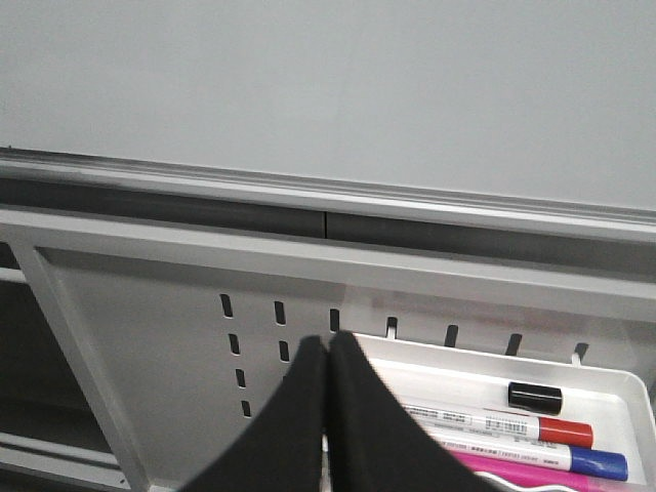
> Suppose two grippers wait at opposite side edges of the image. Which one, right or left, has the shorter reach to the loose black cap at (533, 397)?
right
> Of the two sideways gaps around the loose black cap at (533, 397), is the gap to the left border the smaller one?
no
